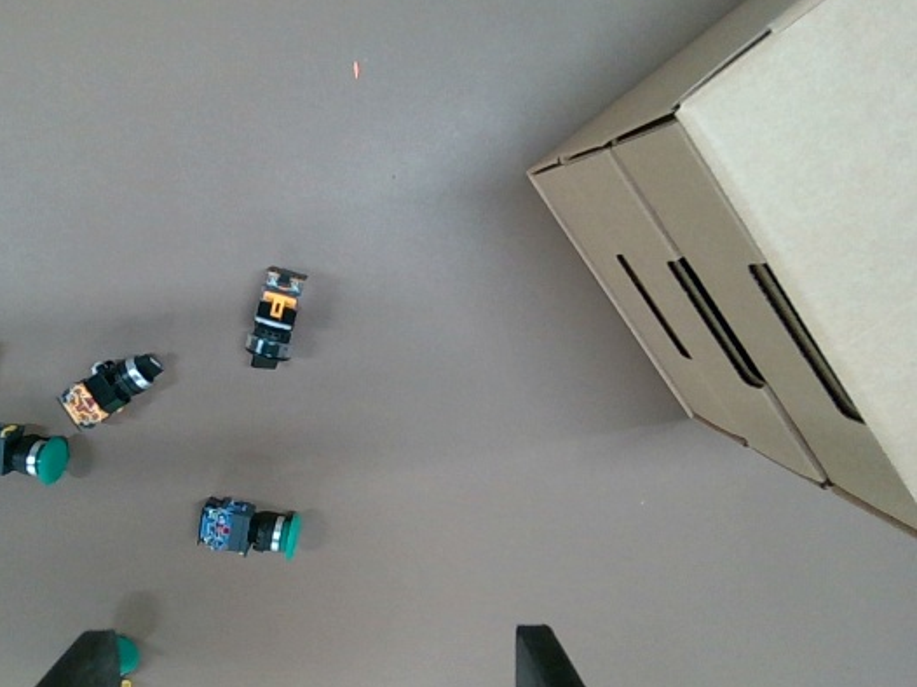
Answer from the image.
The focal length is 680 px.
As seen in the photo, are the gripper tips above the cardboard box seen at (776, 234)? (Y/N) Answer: N
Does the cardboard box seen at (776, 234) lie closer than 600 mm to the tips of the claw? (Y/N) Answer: Y
